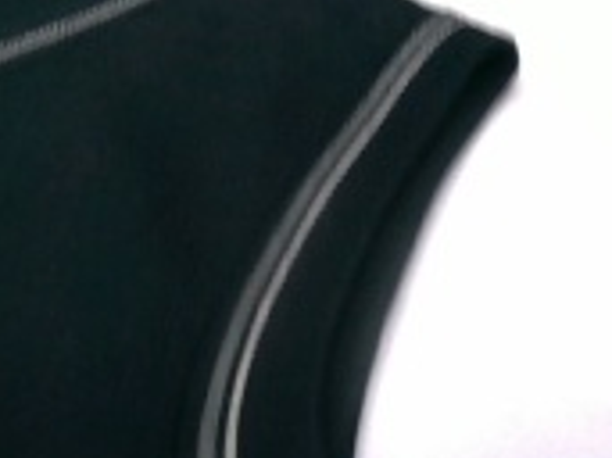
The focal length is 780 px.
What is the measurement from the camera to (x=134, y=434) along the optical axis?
0.497ft

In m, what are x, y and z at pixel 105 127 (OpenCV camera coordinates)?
(-0.056, -0.028, 0.217)

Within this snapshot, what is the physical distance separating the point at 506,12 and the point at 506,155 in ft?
0.251

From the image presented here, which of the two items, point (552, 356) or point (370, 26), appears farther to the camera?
point (370, 26)

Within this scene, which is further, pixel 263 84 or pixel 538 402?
pixel 263 84

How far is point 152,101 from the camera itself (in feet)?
0.736

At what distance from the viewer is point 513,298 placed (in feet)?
0.582

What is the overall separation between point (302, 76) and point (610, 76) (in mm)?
93

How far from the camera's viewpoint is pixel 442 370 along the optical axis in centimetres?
16.4

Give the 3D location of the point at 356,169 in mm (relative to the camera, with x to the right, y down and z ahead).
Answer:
(13, -15, 199)

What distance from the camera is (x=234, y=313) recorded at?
169 mm

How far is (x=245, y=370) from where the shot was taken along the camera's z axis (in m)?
0.159

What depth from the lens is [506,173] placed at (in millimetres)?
208

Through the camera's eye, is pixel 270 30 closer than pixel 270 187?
No

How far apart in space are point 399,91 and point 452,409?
0.325 ft

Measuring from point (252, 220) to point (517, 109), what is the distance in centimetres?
9.0

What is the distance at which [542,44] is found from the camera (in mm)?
251

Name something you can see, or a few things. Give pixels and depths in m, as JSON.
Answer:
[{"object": "vest", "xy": [37, 184], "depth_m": 0.200}]
